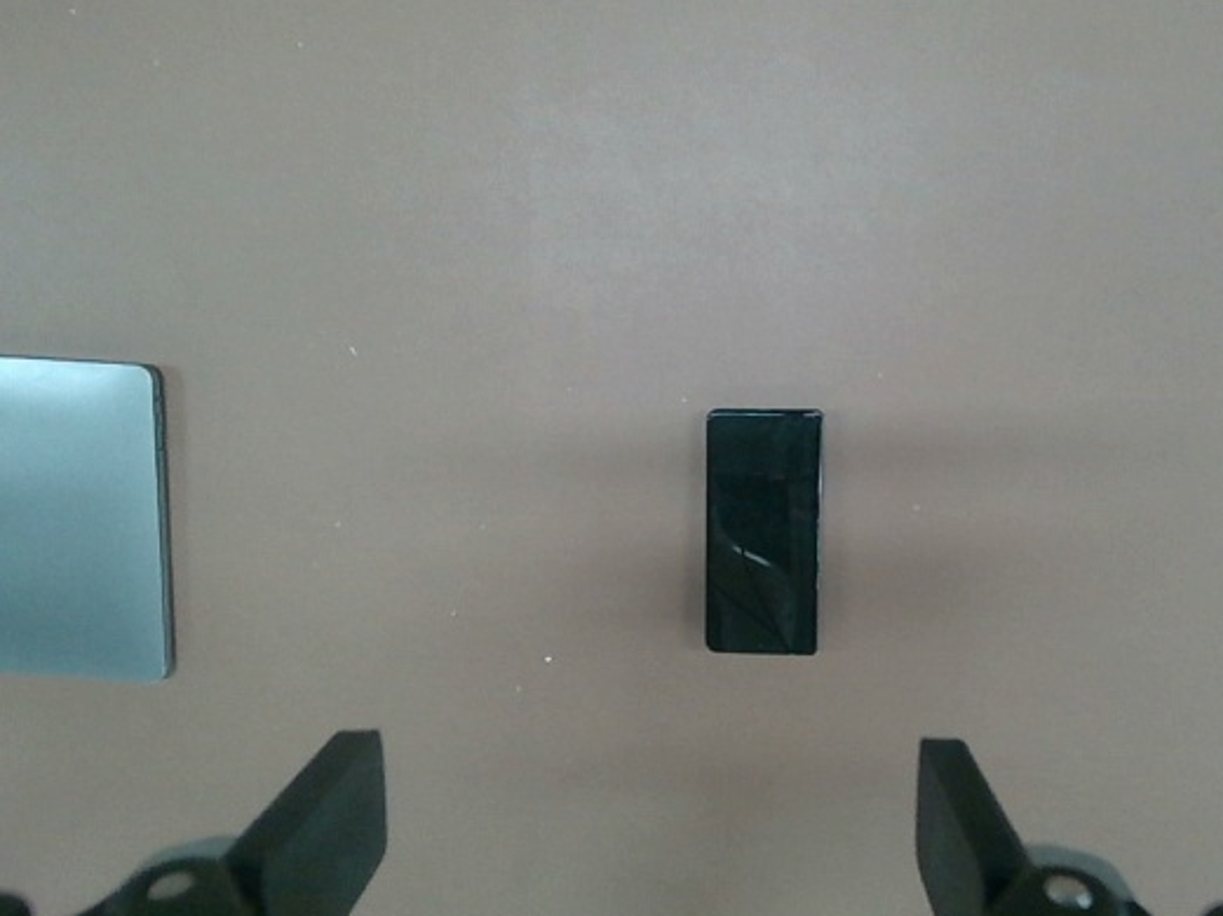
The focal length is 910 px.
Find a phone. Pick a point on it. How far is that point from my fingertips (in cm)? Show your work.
Where the fingertips would meet: at (659, 759), depth ≈ 16.4 cm
Phone: at (64, 438), depth ≈ 58.0 cm
Ahead = object depth - fingertip depth = 58.0 - 16.4 = 41.6 cm
Right of the fingertips ≈ -41.1 cm
Down from the fingertips ≈ -5.4 cm
Straight-line distance = √(ahead² + right² + down²) = √(41.6² + (-41.1)² + (-5.4)²) = 58.7 cm
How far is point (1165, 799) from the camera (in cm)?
59.7
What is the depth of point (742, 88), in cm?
53.9
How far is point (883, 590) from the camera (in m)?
0.58
